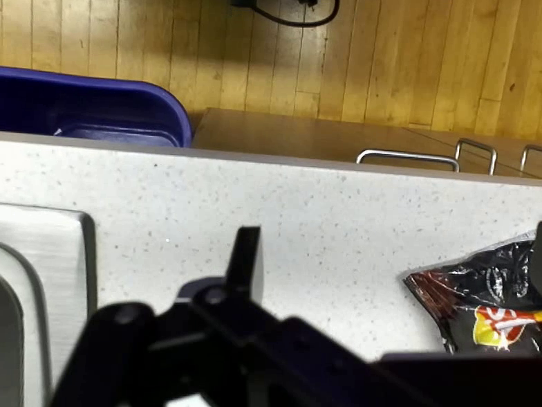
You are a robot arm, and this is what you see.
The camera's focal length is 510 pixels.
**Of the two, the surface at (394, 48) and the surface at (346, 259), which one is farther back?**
The surface at (394, 48).

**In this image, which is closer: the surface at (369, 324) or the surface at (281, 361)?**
The surface at (281, 361).

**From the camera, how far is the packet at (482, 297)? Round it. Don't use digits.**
Fourteen inches.

